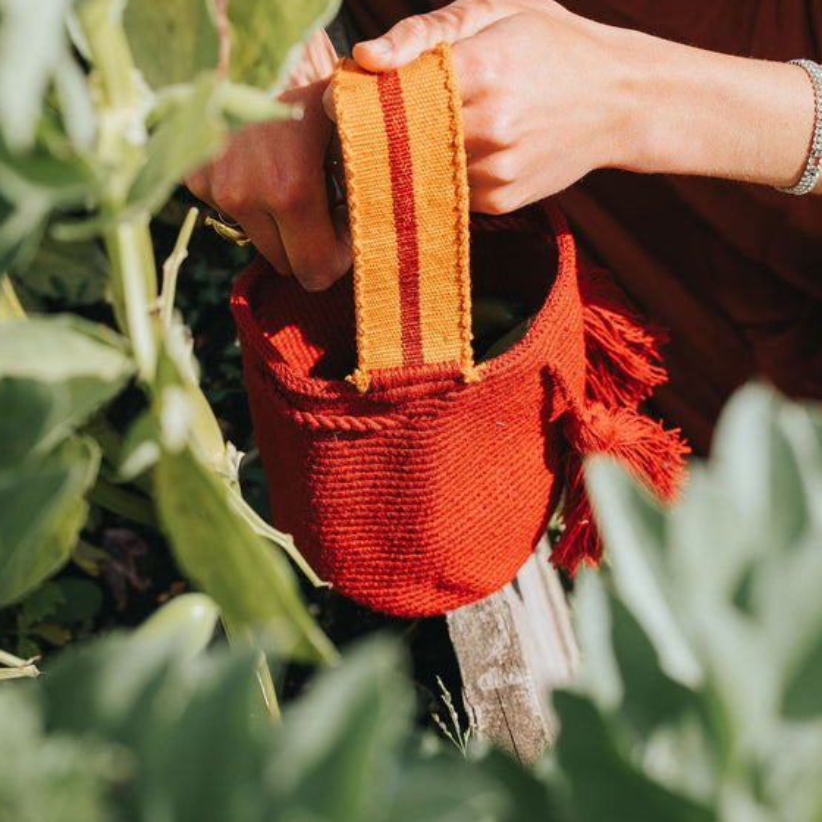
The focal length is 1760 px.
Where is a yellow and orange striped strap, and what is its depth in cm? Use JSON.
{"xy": [407, 215], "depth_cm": 75.8}
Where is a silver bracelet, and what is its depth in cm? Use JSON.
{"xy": [818, 129], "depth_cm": 88.4}
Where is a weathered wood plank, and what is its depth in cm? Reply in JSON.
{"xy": [515, 658], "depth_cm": 97.7}
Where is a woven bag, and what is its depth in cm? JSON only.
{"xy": [413, 380], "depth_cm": 77.4}
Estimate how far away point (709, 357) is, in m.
1.15
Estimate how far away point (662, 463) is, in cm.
86.8
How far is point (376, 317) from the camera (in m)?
0.77
